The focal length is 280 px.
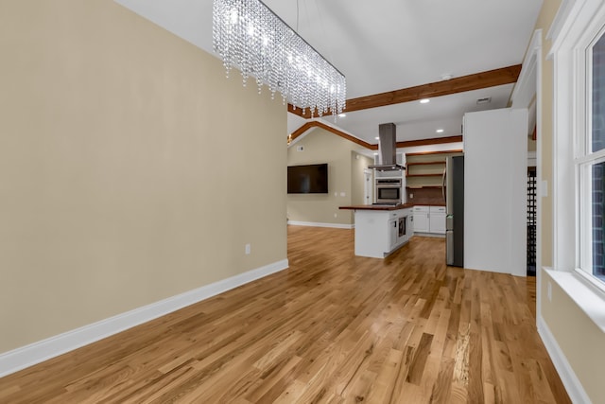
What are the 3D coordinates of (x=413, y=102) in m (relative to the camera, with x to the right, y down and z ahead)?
(1.88, -1.68, 4.78)

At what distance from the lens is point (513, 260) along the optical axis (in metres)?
3.90

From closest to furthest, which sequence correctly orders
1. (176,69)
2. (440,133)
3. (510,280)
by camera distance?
1. (176,69)
2. (510,280)
3. (440,133)

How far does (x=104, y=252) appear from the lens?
2254 mm

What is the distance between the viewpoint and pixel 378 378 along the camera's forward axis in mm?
1693

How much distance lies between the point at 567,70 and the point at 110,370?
140 inches

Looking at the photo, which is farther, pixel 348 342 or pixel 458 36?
pixel 458 36

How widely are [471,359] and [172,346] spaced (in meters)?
2.10

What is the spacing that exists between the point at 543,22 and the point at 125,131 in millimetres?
3623

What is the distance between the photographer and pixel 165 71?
8.79ft

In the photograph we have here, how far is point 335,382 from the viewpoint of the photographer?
1.67 m

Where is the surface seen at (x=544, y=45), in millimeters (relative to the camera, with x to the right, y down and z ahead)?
(1881, -1215, 2197)

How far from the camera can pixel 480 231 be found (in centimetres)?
414

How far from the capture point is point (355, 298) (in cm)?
303

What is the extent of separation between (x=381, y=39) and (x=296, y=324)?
299 centimetres

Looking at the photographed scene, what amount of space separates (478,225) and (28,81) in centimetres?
509

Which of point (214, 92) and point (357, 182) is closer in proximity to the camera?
point (214, 92)

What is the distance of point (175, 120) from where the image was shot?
2762 mm

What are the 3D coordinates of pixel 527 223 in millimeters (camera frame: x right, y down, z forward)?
(3243, 313, 4059)

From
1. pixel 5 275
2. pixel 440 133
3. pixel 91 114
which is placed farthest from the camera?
pixel 440 133

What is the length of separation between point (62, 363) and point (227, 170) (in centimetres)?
217

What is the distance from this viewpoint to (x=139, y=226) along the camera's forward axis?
2488 mm

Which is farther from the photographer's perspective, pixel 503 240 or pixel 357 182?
pixel 357 182
